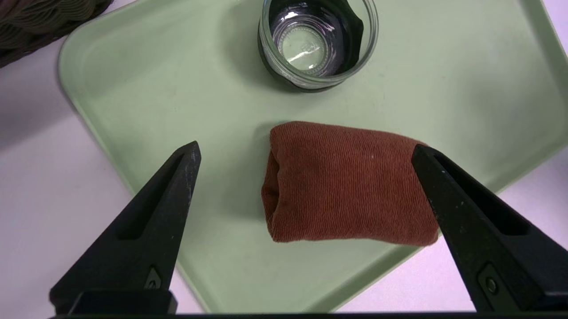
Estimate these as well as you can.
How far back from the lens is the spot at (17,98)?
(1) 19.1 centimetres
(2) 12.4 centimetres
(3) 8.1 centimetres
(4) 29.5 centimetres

(1)

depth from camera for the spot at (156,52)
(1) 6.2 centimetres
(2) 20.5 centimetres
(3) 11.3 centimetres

(2)

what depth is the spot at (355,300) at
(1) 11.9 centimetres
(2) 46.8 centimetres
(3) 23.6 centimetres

(3)

